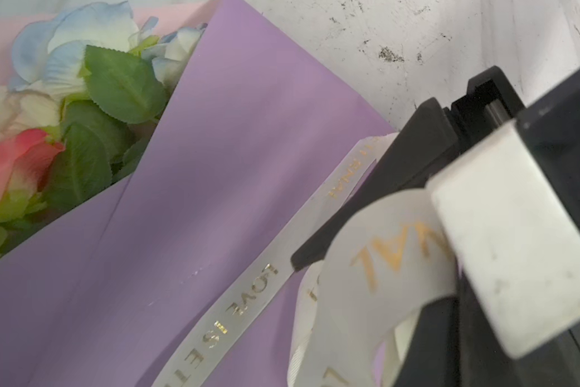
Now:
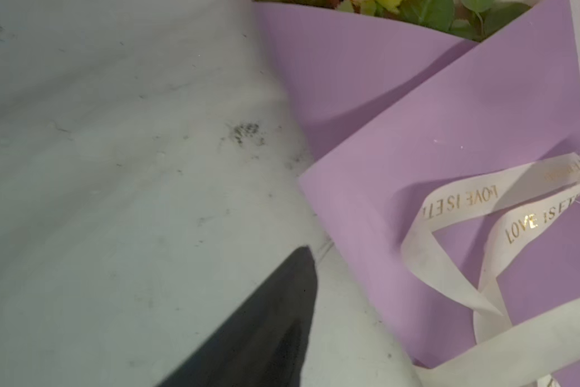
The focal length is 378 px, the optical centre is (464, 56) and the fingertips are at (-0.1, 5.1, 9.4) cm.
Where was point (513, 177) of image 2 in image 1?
[294, 231]
